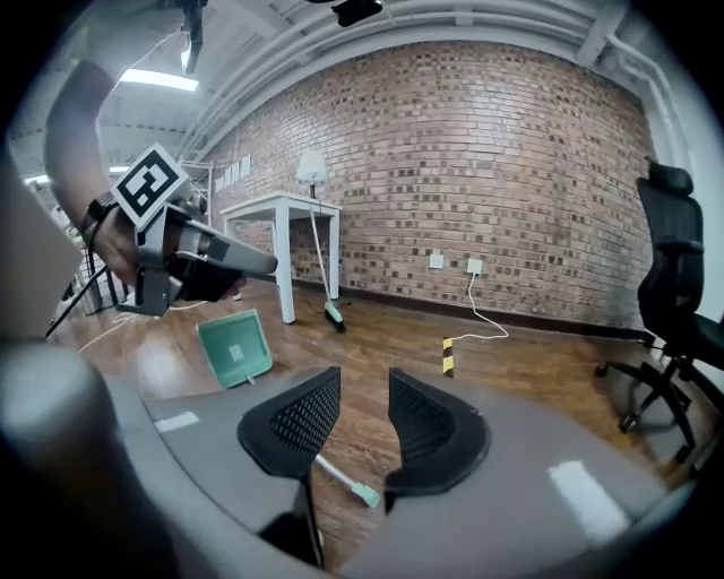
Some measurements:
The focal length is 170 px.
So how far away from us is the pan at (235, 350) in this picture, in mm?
566 millimeters

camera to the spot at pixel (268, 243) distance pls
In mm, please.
1773 millimeters

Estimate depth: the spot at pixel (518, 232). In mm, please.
852 millimeters

